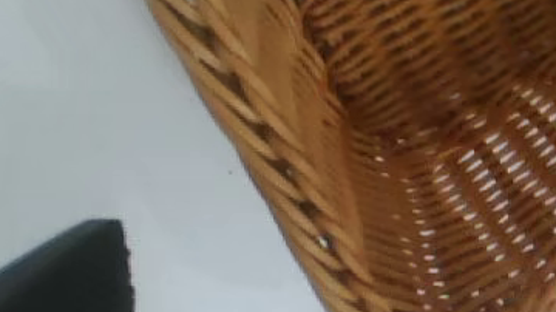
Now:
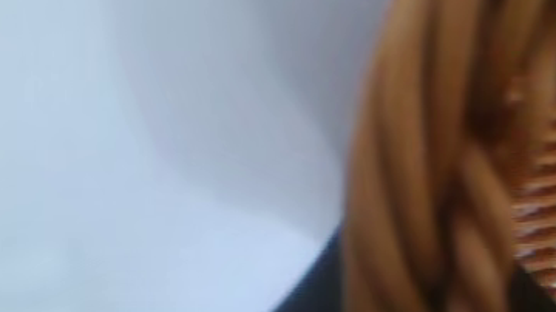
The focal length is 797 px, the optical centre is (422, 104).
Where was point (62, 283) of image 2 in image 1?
[102, 46]
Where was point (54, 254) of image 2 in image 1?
[93, 20]
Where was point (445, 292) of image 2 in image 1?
on the gripper
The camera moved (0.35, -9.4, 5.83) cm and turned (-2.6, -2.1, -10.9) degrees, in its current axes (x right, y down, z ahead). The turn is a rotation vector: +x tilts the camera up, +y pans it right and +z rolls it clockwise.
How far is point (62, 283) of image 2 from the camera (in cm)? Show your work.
Same point in image 1: (102, 46)
Lens distortion: small
Without the rotation = (102, 46) rotated by (2.6, 2.1, 10.9) degrees = (153, -46)
Parallax in y = -46 - 283 = -329 px
Pixels from centre = -46 - 104 = -150 px
Depth = (focal length · move down - pixels from centre · move ahead) / parallax = (797 · (-9.4) - (-150) · 5.83) / (-329) = (-7491.8 - (-874.5)) / (-329) = -6617.3 / (-329) = 20.1 cm
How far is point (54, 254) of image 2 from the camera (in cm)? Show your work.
Same point in image 1: (93, 20)
Lens distortion: small
Without the rotation = (93, 20) rotated by (2.6, 2.1, 10.9) degrees = (149, -73)
Parallax in y = -73 - 254 = -327 px
Pixels from centre = -73 - 104 = -177 px
Depth = (focal length · move down - pixels from centre · move ahead) / parallax = (797 · (-9.4) - (-177) · 5.83) / (-327) = (-7491.8 - (-1031.91)) / (-327) = -6459.89 / (-327) = 19.8 cm
